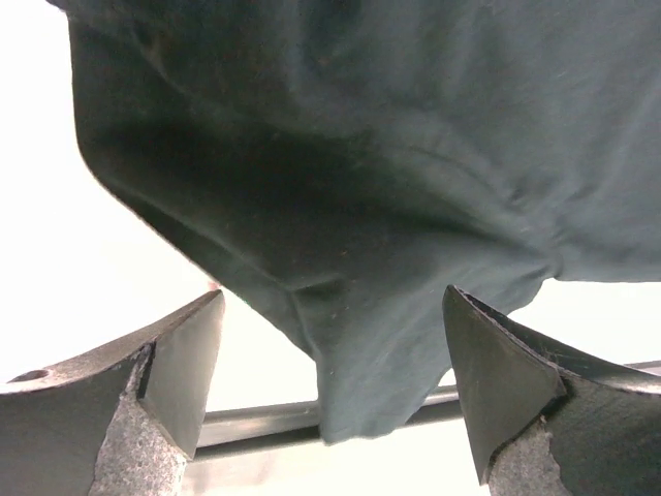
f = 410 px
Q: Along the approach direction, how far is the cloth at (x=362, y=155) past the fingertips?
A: Roughly 3.4 cm ahead of the tips.
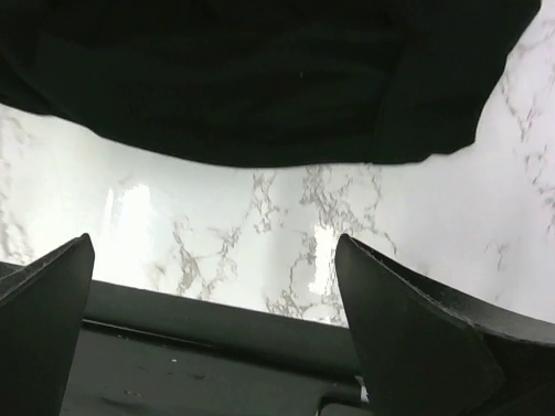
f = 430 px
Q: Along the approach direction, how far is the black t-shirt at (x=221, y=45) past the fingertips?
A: Roughly 17.0 cm ahead of the tips.
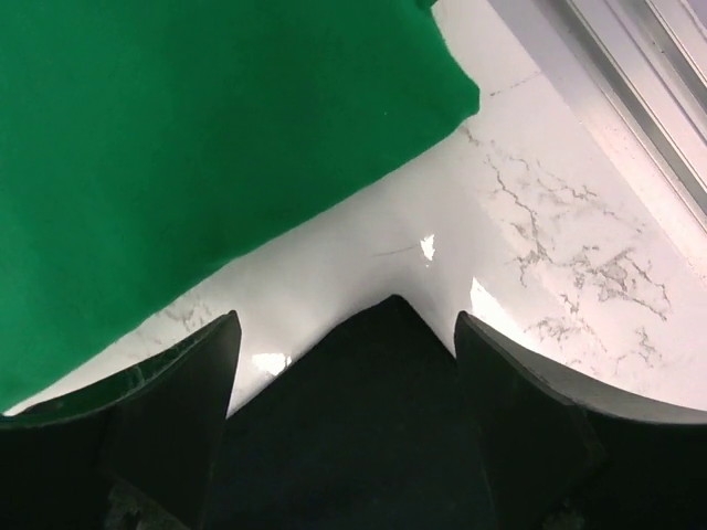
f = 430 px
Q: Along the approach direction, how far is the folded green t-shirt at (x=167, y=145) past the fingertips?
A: Roughly 3.3 cm ahead of the tips.
